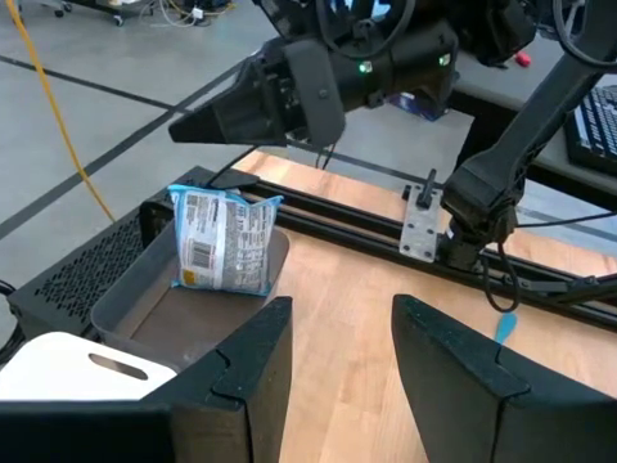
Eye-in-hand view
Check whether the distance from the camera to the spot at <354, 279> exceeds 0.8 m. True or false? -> False.
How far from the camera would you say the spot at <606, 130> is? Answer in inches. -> That's 32.9 in.
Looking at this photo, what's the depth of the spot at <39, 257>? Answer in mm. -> About 1596 mm.
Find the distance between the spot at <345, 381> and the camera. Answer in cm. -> Roughly 44.3 cm.
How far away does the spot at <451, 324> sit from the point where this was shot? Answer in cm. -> About 8.5 cm.
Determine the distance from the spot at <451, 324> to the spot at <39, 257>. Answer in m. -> It's about 1.862 m.
